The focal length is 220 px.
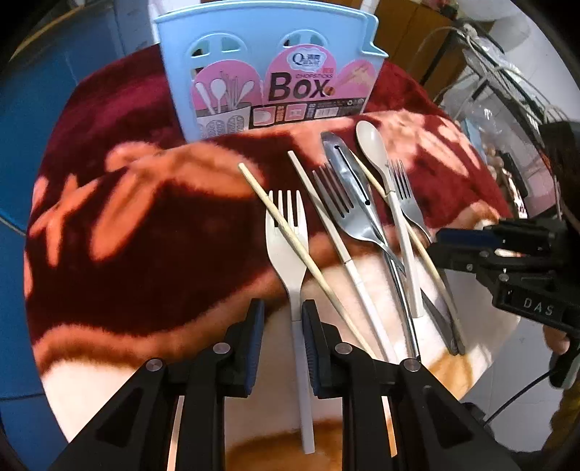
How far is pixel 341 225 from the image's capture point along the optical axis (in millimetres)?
135

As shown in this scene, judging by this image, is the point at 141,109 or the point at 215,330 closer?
the point at 215,330

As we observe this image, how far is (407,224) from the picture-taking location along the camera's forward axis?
145 millimetres

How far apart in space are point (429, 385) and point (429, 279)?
10.7cm

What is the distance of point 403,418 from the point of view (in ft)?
0.167

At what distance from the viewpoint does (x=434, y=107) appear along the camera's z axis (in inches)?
9.22

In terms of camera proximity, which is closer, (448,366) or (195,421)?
(195,421)

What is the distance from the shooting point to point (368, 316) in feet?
0.422

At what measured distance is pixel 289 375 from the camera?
0.112 meters

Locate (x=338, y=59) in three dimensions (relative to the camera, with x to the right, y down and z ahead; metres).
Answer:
(0.042, -0.147, 0.125)

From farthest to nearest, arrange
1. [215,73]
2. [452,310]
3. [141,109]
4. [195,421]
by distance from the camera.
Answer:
1. [141,109]
2. [452,310]
3. [215,73]
4. [195,421]

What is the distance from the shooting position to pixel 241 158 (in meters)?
0.152

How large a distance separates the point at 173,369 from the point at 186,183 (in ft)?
0.391

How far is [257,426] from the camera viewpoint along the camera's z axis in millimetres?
100

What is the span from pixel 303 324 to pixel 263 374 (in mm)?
37

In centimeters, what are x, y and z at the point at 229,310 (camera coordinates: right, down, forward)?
(-3.1, 3.5, 12.0)

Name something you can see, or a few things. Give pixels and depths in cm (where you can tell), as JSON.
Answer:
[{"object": "polished metal knife", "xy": [348, 170], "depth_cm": 15.7}, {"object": "light blue plastic holder", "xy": [268, 47]}, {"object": "pale wooden chopstick", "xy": [301, 254], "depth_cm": 12.9}]

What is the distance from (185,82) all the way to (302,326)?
174 mm
